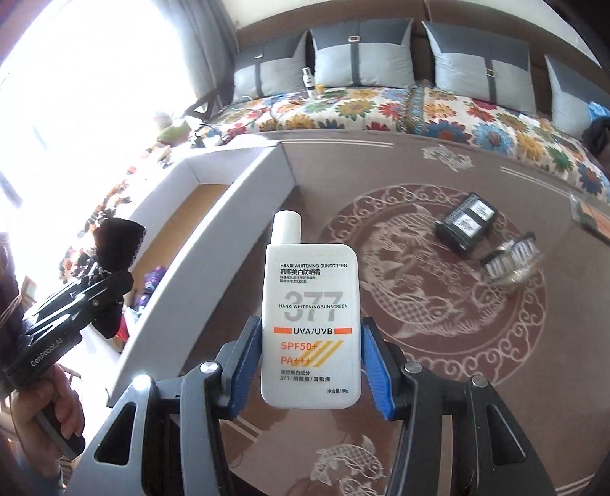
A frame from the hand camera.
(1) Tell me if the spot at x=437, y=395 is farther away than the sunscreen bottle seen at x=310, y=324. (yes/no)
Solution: No.
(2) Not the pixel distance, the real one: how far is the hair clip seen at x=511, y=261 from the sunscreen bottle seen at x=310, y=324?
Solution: 26.5 cm.
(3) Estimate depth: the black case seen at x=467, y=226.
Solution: 26.0 cm.
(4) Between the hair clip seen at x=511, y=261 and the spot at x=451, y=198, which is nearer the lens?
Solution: The hair clip seen at x=511, y=261.
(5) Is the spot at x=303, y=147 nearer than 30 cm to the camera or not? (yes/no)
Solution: No.
